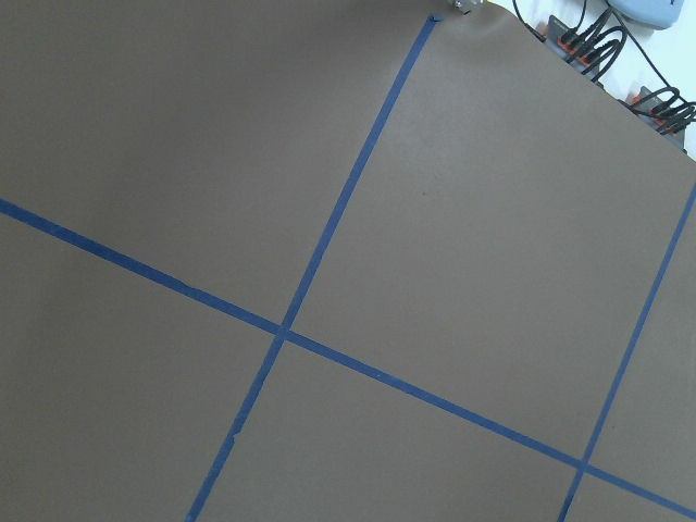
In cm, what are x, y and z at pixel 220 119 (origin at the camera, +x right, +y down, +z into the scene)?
(-11.5, -13.0, 45.2)

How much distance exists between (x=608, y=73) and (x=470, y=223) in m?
0.36

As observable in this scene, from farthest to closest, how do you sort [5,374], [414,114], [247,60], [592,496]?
[592,496]
[414,114]
[247,60]
[5,374]

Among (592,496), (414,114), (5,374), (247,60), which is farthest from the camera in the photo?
(592,496)

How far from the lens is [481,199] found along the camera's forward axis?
21.13 inches

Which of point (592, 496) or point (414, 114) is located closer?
point (414, 114)

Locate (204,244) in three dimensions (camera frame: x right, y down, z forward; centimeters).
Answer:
(-12.8, -1.8, 45.1)

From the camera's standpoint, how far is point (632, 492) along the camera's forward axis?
614 mm

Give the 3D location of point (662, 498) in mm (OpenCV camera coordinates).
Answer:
(394, 295, 630)

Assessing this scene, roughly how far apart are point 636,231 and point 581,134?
138 millimetres

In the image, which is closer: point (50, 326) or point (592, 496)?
point (50, 326)

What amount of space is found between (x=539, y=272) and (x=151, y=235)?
1.326 feet

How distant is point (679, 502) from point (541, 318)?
1.077ft

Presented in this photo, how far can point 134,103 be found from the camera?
0.43 meters

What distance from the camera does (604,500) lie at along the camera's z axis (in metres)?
0.60

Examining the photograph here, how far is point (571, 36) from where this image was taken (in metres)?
0.65

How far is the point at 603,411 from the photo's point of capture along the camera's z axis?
59.6 centimetres

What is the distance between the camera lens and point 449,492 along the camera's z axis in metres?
0.54

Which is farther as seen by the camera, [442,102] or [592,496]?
[592,496]

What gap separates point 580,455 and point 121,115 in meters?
0.60

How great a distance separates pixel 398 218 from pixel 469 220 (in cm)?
8.1

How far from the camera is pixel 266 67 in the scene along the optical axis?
1.521 ft

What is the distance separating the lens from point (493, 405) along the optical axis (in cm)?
54.9
